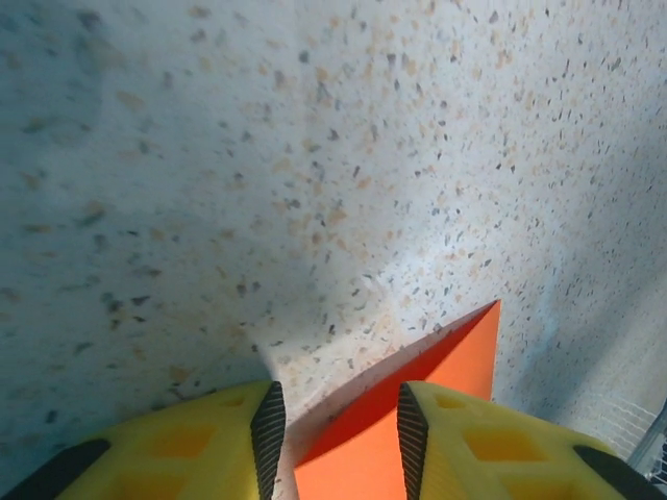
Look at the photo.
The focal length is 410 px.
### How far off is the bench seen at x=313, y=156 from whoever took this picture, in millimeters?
81 millimeters

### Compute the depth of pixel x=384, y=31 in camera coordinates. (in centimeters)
8.2 centimeters

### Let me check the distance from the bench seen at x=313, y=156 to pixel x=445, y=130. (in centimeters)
4.1 centimeters

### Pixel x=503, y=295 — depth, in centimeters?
14.9 centimeters

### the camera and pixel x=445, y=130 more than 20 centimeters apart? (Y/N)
N

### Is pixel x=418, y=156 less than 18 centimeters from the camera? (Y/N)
Y

